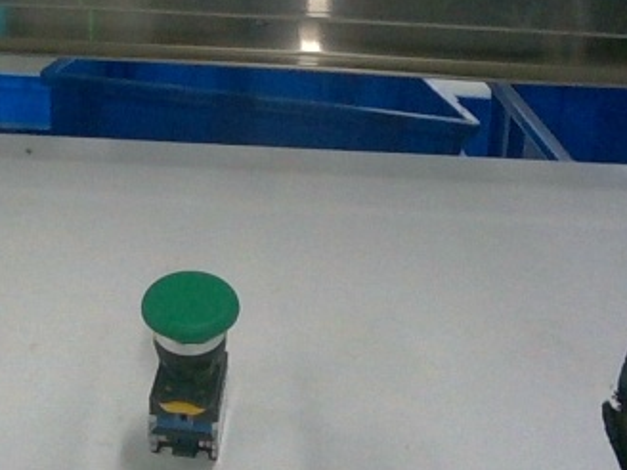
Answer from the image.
Q1. When you look at this picture and think about how far things are from the camera, which would you say is nearer, the spot at pixel (471, 428) or the spot at pixel (434, 258)?
A1. The spot at pixel (471, 428)

Q2. How far into the scene is the spot at pixel (289, 297), counting from the camera?
A2. 43 cm

Q3. Please give distance of the spot at pixel (207, 201) from the spot at pixel (322, 386).
A3. 17 cm

Q4. What's the distance to the spot at pixel (207, 201) from the camera position?
A4. 50 cm

Q5. How far from the camera would you say the spot at pixel (509, 358) is?
A5. 41 cm

